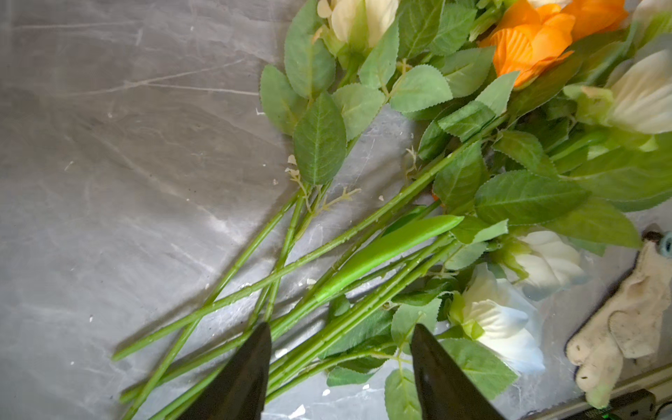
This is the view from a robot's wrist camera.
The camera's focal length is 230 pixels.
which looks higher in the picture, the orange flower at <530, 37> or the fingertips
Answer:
In the picture, the orange flower at <530, 37> appears higher than the fingertips.
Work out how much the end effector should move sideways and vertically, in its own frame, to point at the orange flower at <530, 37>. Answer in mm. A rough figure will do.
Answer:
Move 143 millimeters right and 113 millimeters up.
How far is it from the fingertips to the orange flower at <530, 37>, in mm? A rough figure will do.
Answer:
233 millimeters from the fingertips.
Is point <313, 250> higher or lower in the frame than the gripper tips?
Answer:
Point <313, 250> is higher in the frame.
